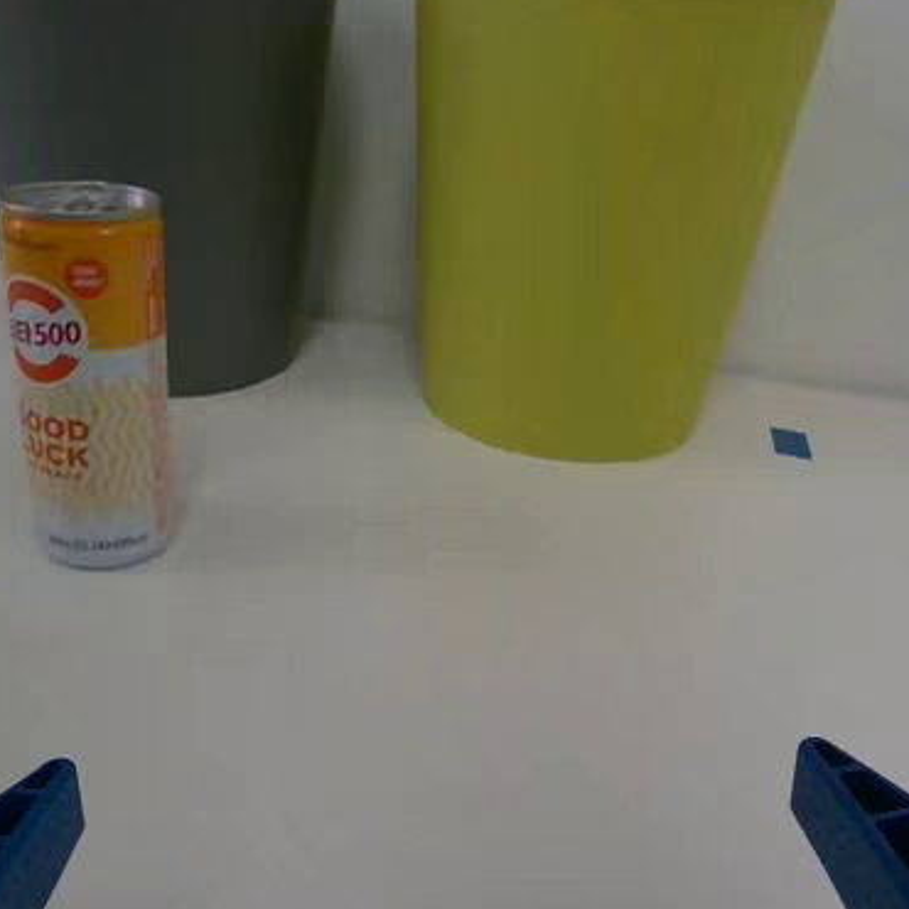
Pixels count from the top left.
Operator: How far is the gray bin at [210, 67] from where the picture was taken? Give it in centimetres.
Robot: 43.8cm
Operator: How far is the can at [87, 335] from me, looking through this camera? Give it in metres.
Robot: 0.318m
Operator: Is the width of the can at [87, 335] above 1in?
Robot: yep
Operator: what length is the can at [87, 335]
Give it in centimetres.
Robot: 13.8cm
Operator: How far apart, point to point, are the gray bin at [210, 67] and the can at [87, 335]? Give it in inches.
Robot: 7.4in
